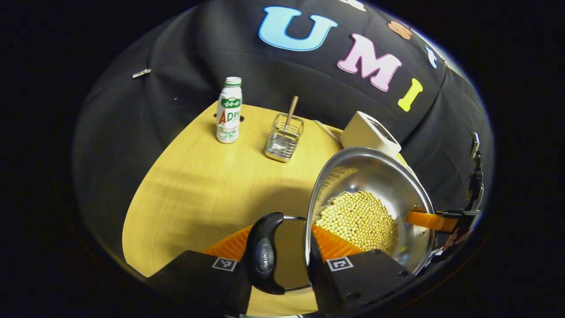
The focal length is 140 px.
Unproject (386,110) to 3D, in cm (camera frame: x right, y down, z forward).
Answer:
(65.3, -36.3, 64.5)

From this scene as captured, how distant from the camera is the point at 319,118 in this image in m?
0.703

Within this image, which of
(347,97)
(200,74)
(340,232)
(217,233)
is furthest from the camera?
(347,97)

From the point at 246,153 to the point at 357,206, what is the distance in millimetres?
290

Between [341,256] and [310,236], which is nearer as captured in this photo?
[341,256]

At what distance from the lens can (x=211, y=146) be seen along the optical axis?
1.117ft

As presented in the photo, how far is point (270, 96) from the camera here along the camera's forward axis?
601mm

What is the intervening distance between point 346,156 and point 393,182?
13.8cm

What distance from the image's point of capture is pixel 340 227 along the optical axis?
6.50 inches

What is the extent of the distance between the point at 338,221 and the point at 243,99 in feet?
2.154

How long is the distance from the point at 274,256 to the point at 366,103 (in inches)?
33.74

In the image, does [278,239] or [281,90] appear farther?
[281,90]

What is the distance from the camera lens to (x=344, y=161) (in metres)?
0.187

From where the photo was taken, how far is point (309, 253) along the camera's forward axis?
8.0cm

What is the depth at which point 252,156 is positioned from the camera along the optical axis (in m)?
0.360

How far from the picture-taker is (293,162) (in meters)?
0.388

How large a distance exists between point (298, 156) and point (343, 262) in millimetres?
366

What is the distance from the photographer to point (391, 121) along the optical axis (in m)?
0.701

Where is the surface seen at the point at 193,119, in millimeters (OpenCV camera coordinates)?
(-465, -253, 606)

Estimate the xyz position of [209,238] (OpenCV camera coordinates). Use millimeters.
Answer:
(-125, 148, 184)

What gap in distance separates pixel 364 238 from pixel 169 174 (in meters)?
0.395

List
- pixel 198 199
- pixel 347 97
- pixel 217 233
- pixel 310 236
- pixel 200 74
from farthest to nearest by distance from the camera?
1. pixel 347 97
2. pixel 200 74
3. pixel 198 199
4. pixel 217 233
5. pixel 310 236

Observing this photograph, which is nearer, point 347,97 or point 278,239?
point 278,239
